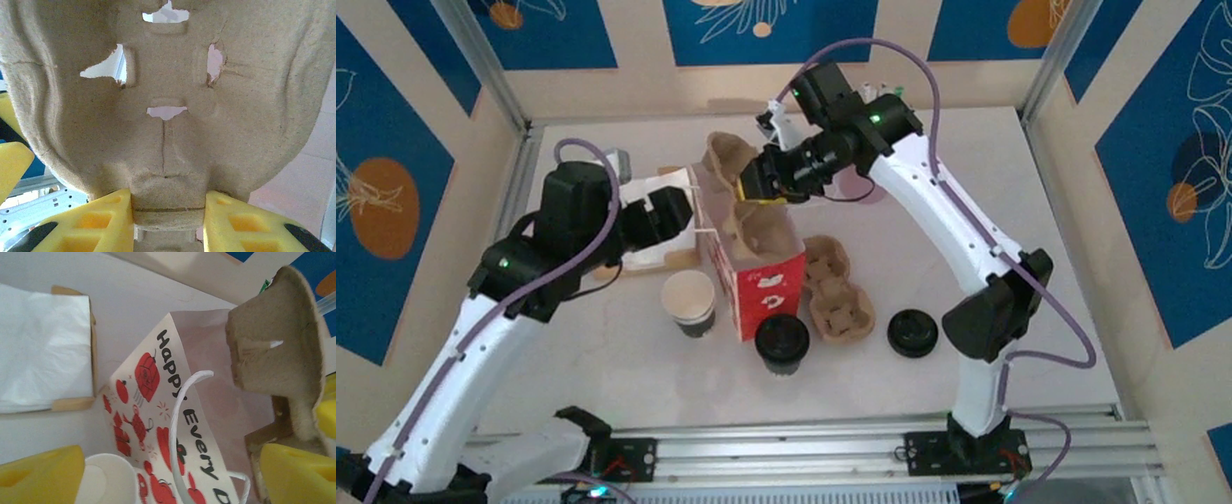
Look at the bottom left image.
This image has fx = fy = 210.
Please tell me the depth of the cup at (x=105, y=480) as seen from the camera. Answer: 328 millimeters
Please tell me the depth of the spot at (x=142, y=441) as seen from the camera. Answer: 277 millimeters
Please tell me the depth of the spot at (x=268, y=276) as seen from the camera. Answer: 636 millimeters
